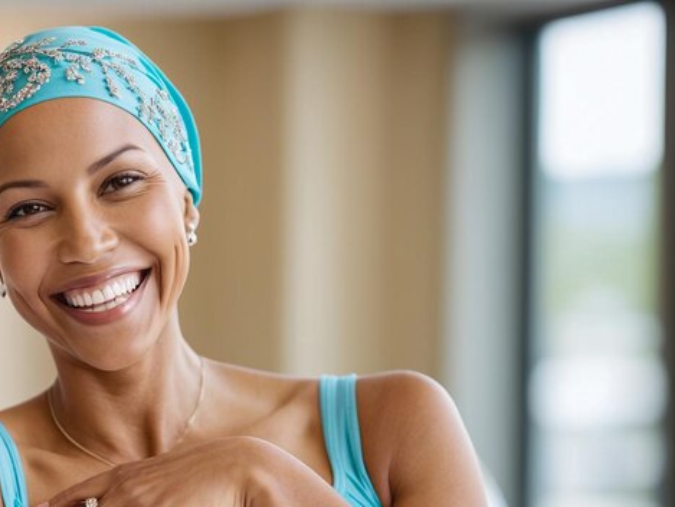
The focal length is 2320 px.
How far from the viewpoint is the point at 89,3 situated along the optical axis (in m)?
10.1

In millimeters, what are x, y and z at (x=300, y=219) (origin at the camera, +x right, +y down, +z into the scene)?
(-163, -147, 10085)

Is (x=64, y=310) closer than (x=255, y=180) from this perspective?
Yes

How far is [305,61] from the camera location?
10066 millimetres

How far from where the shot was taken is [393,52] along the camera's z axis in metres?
10.0

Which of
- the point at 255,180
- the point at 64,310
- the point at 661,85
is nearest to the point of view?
the point at 64,310

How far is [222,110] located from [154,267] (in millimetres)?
8554

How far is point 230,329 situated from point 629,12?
2.66 meters

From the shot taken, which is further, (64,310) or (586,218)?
(586,218)

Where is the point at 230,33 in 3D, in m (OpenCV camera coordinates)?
(-0.49, -1.01, 10.70)

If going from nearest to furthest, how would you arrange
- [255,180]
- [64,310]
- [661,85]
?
[64,310] → [661,85] → [255,180]

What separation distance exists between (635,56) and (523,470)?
2.03m

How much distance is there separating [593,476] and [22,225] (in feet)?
24.8

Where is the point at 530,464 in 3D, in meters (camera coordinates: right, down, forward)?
(0.83, 0.91, 10.02)

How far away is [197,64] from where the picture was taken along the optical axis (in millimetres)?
10781

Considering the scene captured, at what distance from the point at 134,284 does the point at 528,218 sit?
26.2 ft

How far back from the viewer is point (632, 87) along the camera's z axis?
904 centimetres

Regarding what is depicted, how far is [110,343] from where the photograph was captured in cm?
211

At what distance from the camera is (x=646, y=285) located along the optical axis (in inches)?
357

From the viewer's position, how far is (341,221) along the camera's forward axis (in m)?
10.2

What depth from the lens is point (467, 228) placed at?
9.85 metres

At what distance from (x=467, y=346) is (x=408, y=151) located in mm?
872
